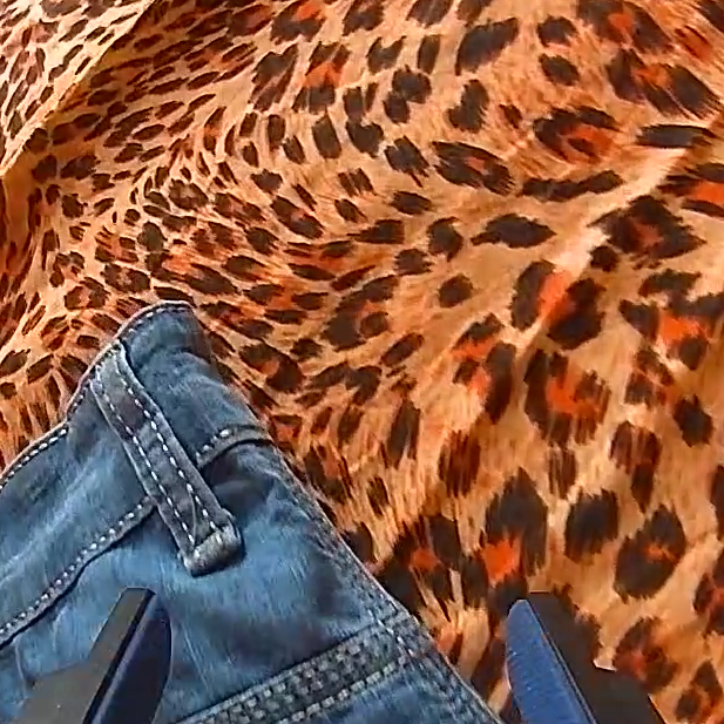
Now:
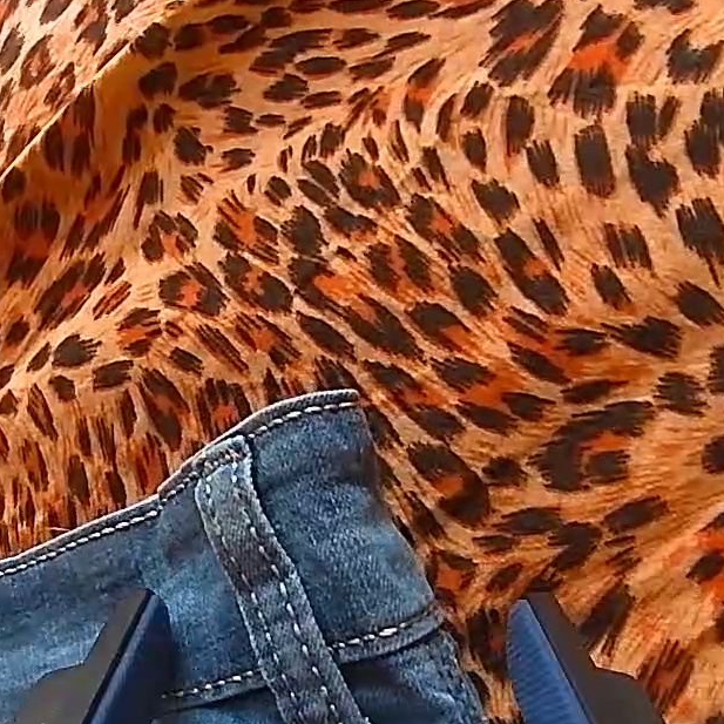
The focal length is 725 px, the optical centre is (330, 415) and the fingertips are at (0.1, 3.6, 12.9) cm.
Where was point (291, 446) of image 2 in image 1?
[149, 334]
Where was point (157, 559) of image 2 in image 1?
[70, 461]
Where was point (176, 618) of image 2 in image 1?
[86, 497]
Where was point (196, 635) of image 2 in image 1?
[100, 498]
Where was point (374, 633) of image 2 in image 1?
[217, 435]
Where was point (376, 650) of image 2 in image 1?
[219, 448]
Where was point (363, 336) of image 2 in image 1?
[197, 289]
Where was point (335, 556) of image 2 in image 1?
[184, 392]
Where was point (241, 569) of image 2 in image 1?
[125, 423]
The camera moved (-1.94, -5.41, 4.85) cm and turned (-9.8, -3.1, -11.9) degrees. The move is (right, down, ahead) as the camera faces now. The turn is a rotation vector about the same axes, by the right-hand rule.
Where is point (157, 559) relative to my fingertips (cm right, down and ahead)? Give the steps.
In image 1: (70, 461)
Lens distortion: small
Corrected for the turn = (70, 461) rotated by (9.8, 3.1, 11.9) degrees = (120, 287)
Parallax in y = 287 - 559 = -272 px
Pixels from centre = 287 - 415 = -128 px
Depth = (focal length * move down - pixels from centre * move ahead) / parallax = (725 * (-5.41) - (-128) * 4.85) / (-272) = (-3922.25 - (-620.8)) / (-272) = -3301.45 / (-272) = 12.1 cm
Right of the camera = (x - centre x) * depth / focal length = (157 - 330) * 12.1 / 725 = -2.9 cm
Down from the camera = (y - centre y) * depth / focal length = (559 - 415) * 12.1 / 725 = 2.4 cm
Offset = (right, down, depth) - fingertips = (-2.9, 2.4, 12.1) - (0.1, 3.6, 12.9) = (-3.0, -1.2, -0.8) cm
Between the fingers? maybe
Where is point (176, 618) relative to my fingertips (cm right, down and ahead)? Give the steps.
In image 1: (86, 497)
Lens distortion: small
Corrected for the turn = (86, 497) rotated by (9.8, 3.1, 11.9) degrees = (130, 326)
Parallax in y = 326 - 618 = -292 px
Pixels from centre = 326 - 415 = -89 px
Depth = (focal length * move down - pixels from centre * move ahead) / parallax = (725 * (-5.41) - (-89) * 4.85) / (-292) = (-3922.25 - (-431.65)) / (-292) = -3490.6 / (-292) = 12.0 cm
Right of the camera: about -2.7 cm
Down from the camera: about 3.5 cm
Offset = (right, down, depth) - fingertips = (-2.7, 3.5, 12.0) - (0.1, 3.6, 12.9) = (-2.8, -0.1, -0.9) cm
Between the fingers? maybe
